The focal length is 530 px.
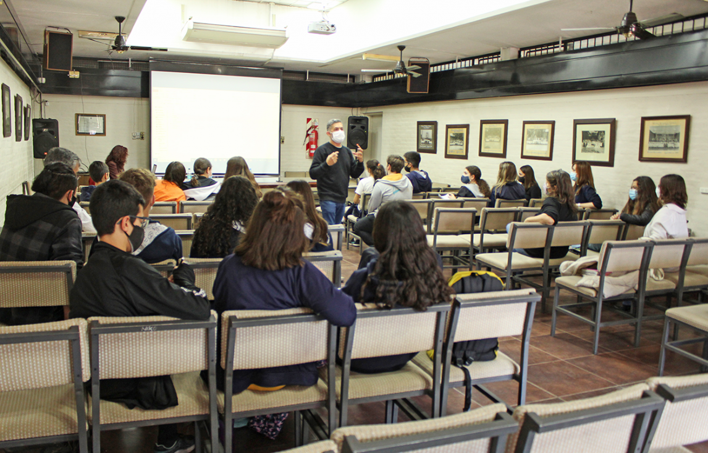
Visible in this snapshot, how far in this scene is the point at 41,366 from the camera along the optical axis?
5.36ft

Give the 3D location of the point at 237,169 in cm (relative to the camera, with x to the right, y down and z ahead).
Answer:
(-101, -50, 461)

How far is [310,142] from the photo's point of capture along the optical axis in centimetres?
1278

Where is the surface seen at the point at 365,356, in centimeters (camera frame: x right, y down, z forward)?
(4, 50, 206)

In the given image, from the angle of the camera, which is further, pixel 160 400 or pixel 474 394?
pixel 474 394

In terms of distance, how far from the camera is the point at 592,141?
7.25 m

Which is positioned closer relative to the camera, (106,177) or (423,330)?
(423,330)

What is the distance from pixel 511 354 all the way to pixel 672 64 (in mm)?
4179

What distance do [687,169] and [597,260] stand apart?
2.97m

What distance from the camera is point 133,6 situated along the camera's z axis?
248 inches

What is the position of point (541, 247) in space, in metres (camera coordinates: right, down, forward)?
(1.60, 0.18, 4.51)

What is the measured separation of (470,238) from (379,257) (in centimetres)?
361

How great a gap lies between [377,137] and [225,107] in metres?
3.97

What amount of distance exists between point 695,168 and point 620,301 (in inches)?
86.8

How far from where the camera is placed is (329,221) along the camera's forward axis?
603 cm

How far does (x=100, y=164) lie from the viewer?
16.0ft

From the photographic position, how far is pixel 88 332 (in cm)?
167

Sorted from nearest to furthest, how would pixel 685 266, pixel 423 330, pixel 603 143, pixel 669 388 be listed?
pixel 669 388 → pixel 423 330 → pixel 685 266 → pixel 603 143

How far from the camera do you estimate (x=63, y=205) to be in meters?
2.78

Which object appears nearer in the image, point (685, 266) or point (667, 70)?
point (685, 266)

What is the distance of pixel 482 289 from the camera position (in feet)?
8.06

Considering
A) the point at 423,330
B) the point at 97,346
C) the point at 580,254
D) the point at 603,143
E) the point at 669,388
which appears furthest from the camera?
the point at 603,143

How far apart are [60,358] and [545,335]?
11.3 ft
